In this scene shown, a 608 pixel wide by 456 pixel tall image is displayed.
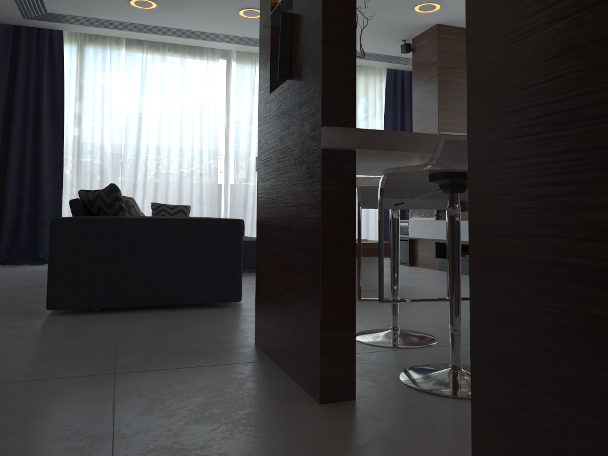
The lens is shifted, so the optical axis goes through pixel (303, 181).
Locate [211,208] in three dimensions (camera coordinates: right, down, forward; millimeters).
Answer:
(-1115, 323, 6296)

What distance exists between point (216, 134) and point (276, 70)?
4442mm

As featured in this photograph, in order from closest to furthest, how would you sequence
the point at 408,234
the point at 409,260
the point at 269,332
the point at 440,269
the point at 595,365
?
1. the point at 595,365
2. the point at 269,332
3. the point at 440,269
4. the point at 409,260
5. the point at 408,234

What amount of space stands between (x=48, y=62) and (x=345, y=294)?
214 inches

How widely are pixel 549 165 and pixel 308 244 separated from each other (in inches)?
36.9

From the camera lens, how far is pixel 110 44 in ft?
19.7

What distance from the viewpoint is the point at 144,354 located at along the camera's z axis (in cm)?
193

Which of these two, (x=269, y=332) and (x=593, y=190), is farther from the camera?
(x=269, y=332)

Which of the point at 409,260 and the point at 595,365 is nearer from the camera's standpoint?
the point at 595,365

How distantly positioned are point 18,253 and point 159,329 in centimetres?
396

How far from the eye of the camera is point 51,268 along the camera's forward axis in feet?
8.75

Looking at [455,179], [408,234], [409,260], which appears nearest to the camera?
[455,179]

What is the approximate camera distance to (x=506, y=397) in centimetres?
75

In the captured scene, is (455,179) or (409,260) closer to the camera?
(455,179)

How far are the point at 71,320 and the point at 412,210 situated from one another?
3.96 meters

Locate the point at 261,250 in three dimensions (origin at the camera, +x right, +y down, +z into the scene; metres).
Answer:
(-0.17, 0.27, 2.05)

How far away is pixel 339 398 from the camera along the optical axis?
4.74 ft

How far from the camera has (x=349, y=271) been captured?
148 cm

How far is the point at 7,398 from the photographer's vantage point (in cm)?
145

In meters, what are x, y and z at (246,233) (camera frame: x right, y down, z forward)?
(-0.70, 0.63, 6.38)

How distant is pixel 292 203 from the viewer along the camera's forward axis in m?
1.70

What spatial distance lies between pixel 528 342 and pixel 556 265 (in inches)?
4.7

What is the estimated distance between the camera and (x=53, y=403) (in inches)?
55.7
